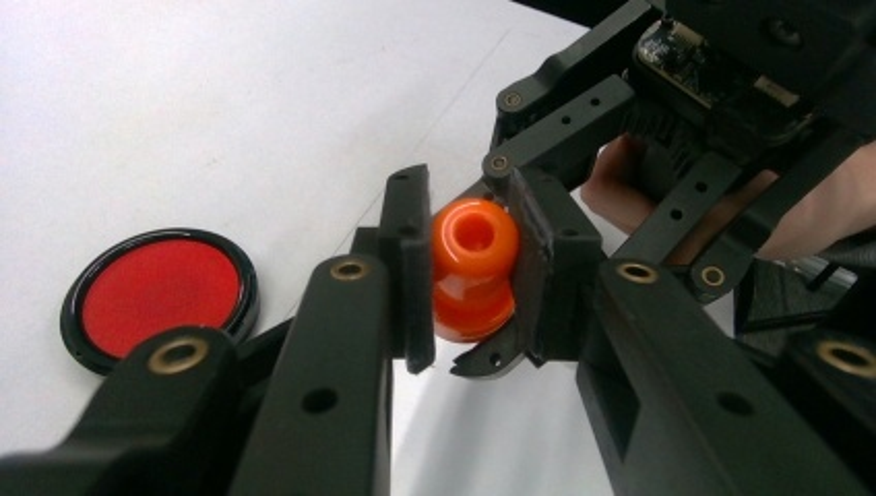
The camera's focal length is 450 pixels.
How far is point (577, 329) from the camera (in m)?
0.086
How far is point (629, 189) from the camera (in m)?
0.178
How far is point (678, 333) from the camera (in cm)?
6.2
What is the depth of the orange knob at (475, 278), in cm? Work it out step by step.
Real span: about 3.3 cm
Edges: (475, 199), (475, 339)
Apparent span = 339 - 199 = 140 px
Depth = focal length * real span / apparent span = 450 * 3.3 / 140 = 10.6 cm
